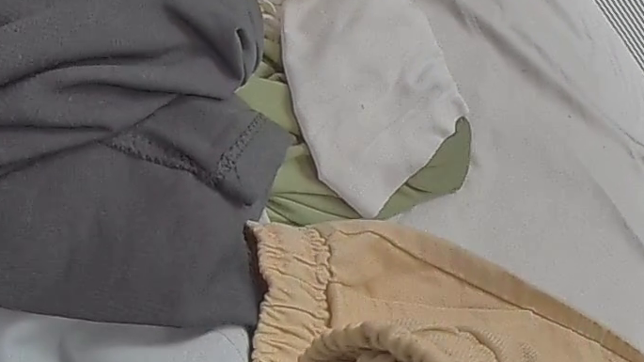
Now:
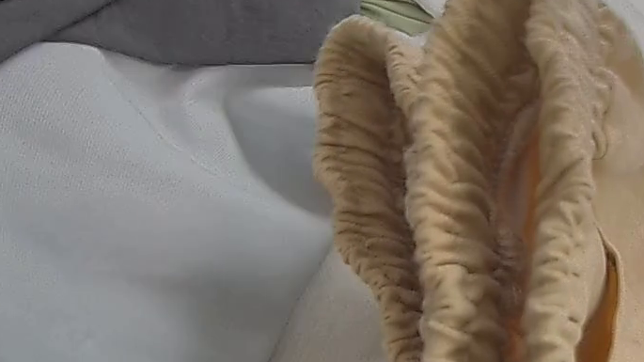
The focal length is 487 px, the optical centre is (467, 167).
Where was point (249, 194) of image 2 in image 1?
out of view
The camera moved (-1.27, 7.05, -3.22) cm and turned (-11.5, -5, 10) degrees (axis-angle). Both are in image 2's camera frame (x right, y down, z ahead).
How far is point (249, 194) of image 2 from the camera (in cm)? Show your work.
Same point in image 1: out of view, so can't triangulate
Estimated depth: about 15.3 cm
